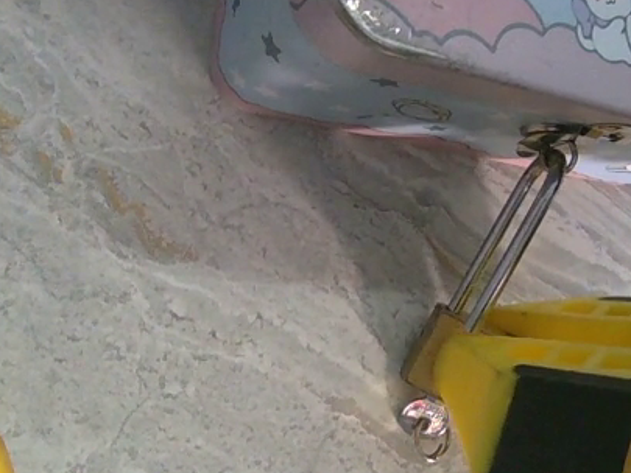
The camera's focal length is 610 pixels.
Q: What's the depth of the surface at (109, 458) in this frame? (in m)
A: 0.155 m
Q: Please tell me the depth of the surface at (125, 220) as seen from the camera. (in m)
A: 0.156 m
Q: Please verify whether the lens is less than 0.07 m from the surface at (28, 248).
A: no
